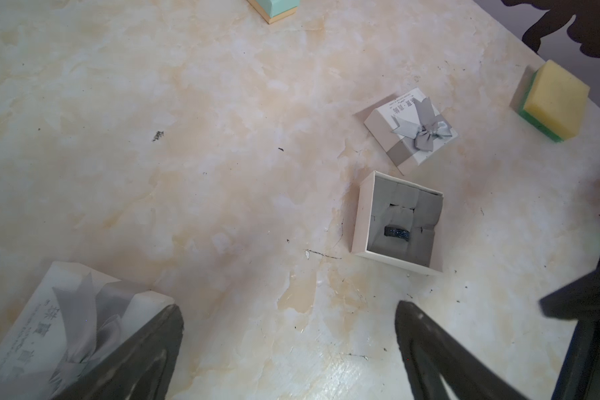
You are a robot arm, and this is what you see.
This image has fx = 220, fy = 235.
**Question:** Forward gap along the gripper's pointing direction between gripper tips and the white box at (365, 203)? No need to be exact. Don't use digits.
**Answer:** thirteen centimetres

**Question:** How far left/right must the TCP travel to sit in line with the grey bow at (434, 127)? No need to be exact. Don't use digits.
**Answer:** sixteen centimetres right

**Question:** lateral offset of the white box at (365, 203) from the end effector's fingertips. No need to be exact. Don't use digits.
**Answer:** eight centimetres right

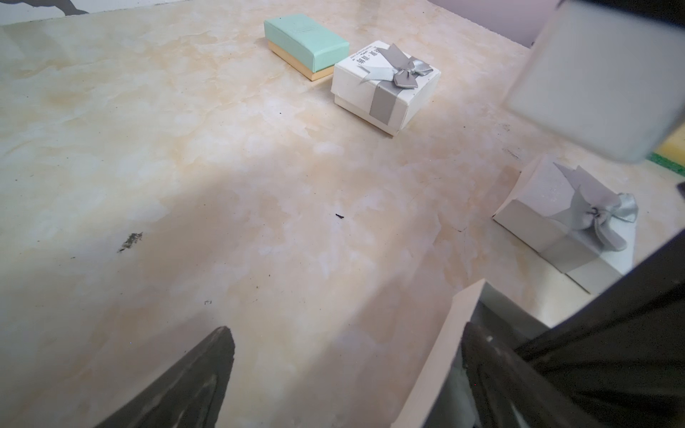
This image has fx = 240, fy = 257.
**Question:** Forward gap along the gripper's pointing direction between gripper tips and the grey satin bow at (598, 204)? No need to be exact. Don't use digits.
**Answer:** nine centimetres

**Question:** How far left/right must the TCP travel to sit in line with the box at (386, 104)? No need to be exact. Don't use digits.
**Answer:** three centimetres right

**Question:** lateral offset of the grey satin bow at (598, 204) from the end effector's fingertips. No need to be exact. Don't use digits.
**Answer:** eighteen centimetres right

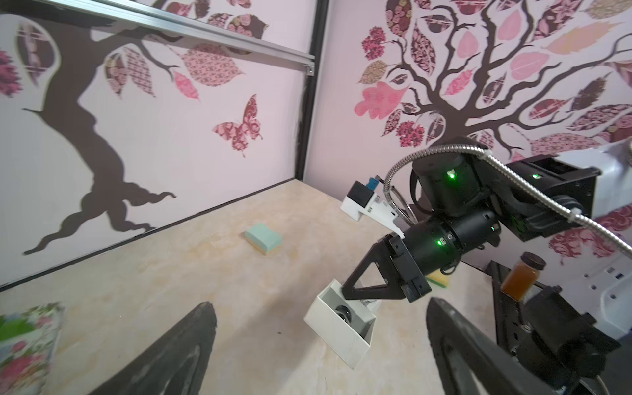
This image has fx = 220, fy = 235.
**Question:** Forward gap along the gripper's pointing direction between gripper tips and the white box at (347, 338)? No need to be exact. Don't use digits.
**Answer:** eight centimetres

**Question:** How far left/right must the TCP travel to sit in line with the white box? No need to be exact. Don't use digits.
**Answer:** three centimetres right

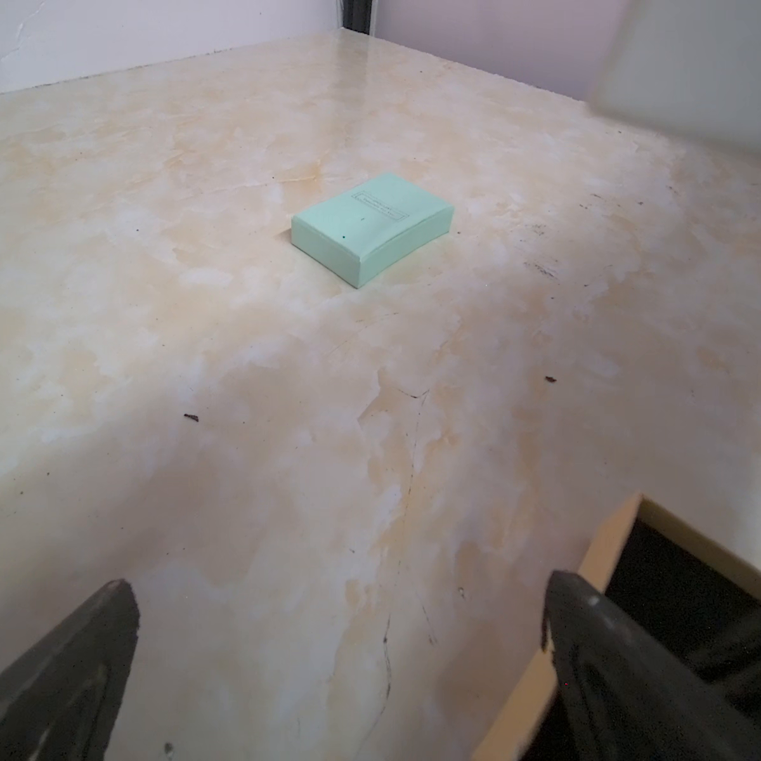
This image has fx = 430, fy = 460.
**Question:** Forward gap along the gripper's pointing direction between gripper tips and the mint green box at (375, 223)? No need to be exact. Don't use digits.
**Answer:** seventeen centimetres

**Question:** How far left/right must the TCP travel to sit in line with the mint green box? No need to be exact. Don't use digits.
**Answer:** two centimetres right

